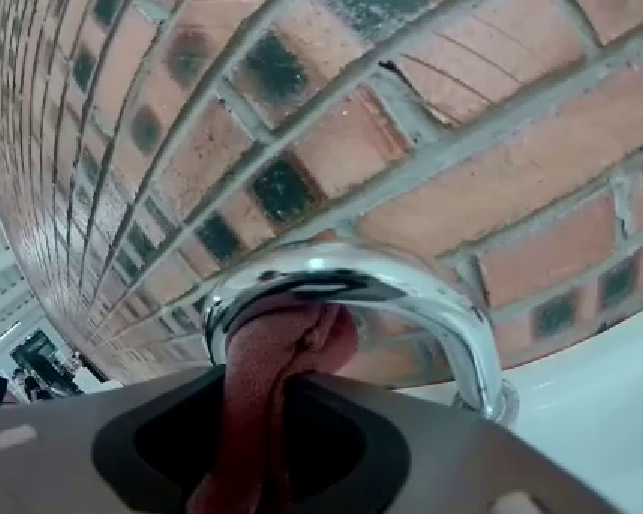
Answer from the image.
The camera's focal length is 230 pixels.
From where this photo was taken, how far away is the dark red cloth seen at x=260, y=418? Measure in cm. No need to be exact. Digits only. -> 8
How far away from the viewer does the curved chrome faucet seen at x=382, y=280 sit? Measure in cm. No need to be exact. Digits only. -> 7
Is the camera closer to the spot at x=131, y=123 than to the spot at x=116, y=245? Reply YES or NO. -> YES
